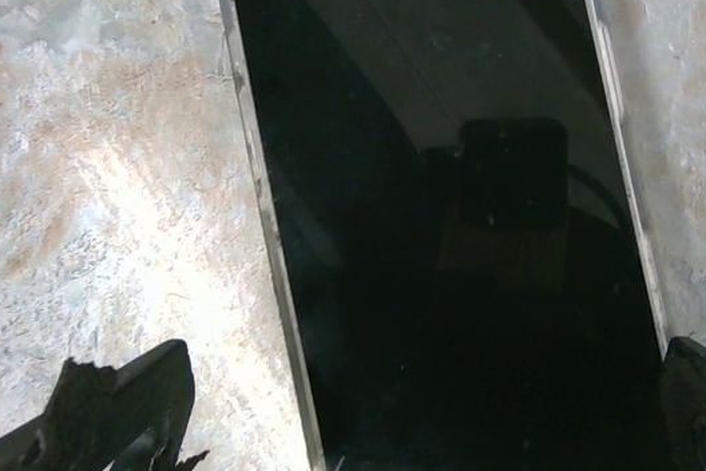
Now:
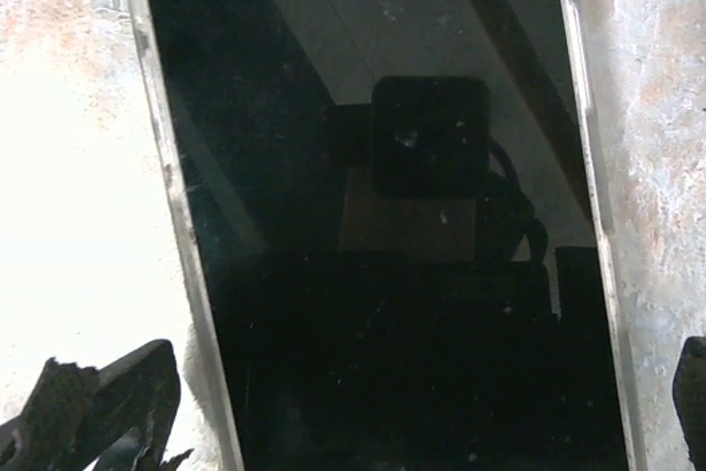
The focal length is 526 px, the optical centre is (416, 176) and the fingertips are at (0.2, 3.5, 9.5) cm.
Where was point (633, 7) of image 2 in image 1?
[664, 9]
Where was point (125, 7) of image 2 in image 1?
[227, 70]
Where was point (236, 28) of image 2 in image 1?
[311, 67]
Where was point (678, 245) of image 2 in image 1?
out of view
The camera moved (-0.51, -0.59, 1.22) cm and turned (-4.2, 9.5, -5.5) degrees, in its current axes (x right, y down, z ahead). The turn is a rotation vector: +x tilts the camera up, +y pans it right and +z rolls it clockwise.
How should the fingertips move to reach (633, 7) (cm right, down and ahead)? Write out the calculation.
In image 1: (664, 9)
Lens distortion: small
With the camera's turn undone = (664, 9) rotated by (4.2, -9.5, 5.5) degrees = (585, -3)
Disparity in x = 585 - 633 = -48 px
Pixels from centre = 585 - 416 = 169 px
Depth = (focal length · move right - pixels from centre · move ahead) / disparity = (526 · (-0.51) - 169 · 1.22) / (-48) = (-268.26 - 206.18) / (-48) = -474.44 / (-48) = 9.9 cm
Right of the camera = (x - centre x) · depth / focal length = (633 - 416) · 9.9 / 526 = 4.1 cm
Down from the camera = (y - centre y) · depth / focal length = (7 - 176) · 9.9 / 526 = -3.2 cm
Offset = (right, down, depth) - fingertips = (4.1, -3.2, 9.9) - (0.2, 3.5, 9.5) = (3.9, -6.7, 0.4) cm
Between the fingers? no
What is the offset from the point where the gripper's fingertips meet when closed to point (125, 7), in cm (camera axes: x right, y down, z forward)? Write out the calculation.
In image 1: (227, 70)
Lens distortion: small, but the parallax is too slight for a reliable depth
Depth ≈ 9.8 cm
Right of the camera = (x - centre x) · depth / focal length = (125 - 416) · 9.8 / 526 = -5.4 cm
Down from the camera = (y - centre y) · depth / focal length = (7 - 176) · 9.8 / 526 = -3.1 cm
Offset = (right, down, depth) - fingertips = (-5.4, -3.1, 9.8) - (0.2, 3.5, 9.5) = (-5.6, -6.6, 0.3) cm
Between the fingers? no
